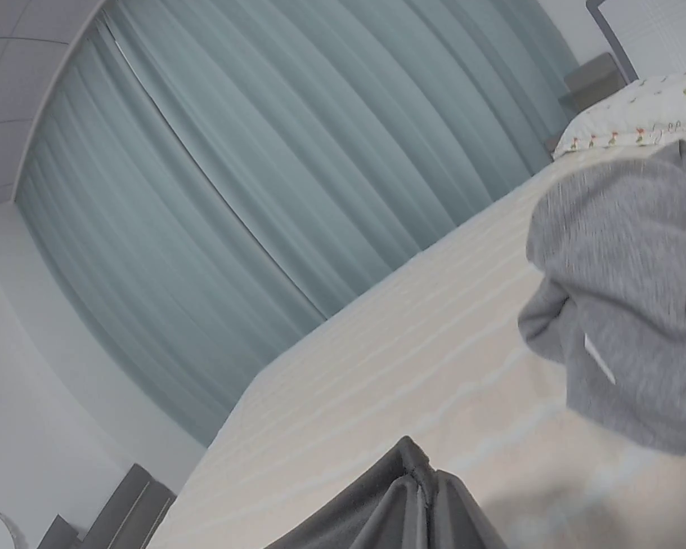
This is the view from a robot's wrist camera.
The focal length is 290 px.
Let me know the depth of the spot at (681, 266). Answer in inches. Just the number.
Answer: 3.8
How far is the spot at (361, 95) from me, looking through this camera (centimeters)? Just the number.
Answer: 117.4
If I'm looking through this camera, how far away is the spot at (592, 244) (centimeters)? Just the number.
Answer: 14.5
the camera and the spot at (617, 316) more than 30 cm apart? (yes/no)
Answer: No
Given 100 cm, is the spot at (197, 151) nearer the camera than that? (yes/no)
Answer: No
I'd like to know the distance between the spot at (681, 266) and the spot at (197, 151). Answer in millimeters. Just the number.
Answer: 1707
